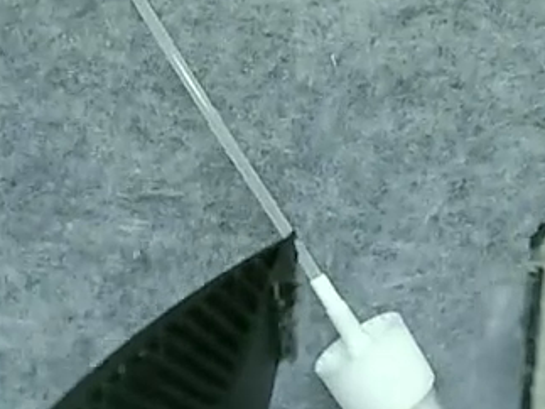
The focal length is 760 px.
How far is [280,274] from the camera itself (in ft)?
0.417

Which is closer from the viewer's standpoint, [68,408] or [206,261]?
[68,408]

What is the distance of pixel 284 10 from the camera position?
17.8 cm

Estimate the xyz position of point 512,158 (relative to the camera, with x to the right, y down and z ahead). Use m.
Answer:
(0.056, -0.011, 0.174)

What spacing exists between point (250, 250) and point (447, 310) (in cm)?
4.9

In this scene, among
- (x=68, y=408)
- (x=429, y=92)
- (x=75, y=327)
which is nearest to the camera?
(x=68, y=408)

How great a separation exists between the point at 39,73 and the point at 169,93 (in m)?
0.033

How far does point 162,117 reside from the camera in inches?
7.35

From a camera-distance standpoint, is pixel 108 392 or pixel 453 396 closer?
pixel 108 392

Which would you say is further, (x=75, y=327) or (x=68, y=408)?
(x=75, y=327)

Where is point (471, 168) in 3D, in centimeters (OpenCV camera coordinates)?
(4.7, -0.8, 17.5)

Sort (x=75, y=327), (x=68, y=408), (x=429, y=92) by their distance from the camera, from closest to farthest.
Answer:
(x=68, y=408), (x=429, y=92), (x=75, y=327)

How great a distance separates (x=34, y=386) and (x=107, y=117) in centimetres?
7.1

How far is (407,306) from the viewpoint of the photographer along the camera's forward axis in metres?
0.183

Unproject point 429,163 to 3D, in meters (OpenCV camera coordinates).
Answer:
(0.037, -0.010, 0.177)

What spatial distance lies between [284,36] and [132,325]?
0.081 metres

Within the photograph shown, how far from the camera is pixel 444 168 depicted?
176 mm

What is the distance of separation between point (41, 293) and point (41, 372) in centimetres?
2.0

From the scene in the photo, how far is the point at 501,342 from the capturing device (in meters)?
0.180

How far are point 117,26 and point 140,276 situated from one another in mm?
62

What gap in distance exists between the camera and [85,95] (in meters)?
0.189

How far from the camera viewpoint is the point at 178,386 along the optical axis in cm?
10.1

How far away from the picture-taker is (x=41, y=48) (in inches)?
7.47
